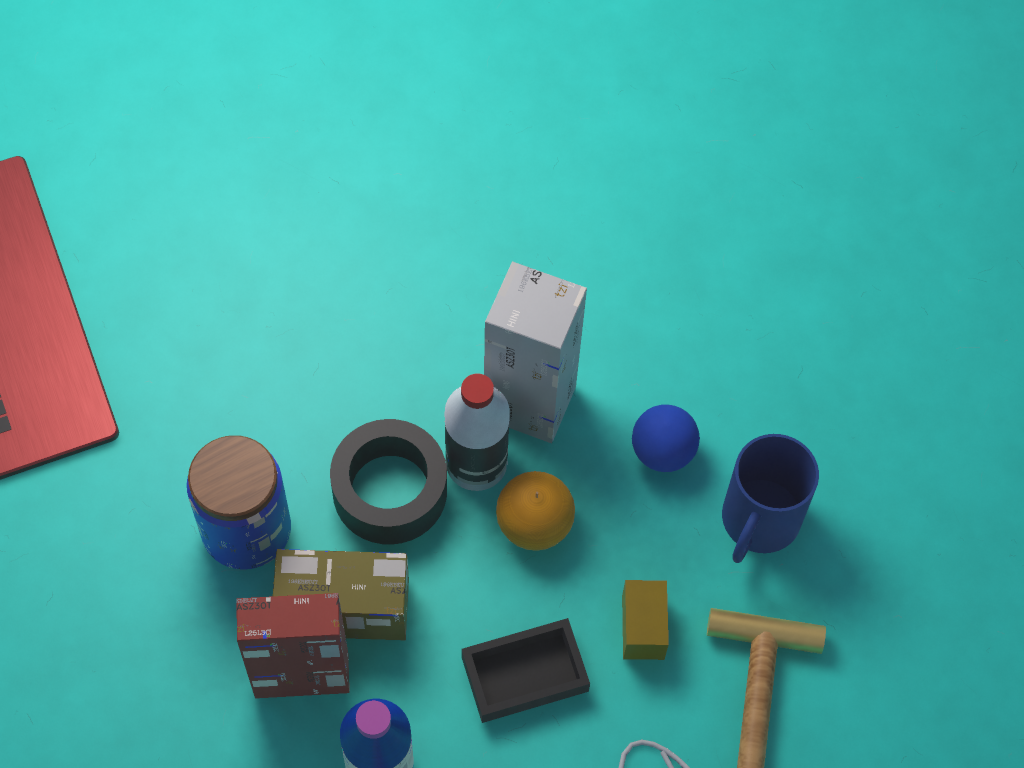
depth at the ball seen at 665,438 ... 2.00 m
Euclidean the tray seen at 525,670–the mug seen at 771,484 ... 0.31 m
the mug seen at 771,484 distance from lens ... 2.05 m
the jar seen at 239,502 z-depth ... 1.88 m
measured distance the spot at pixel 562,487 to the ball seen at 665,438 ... 0.11 m
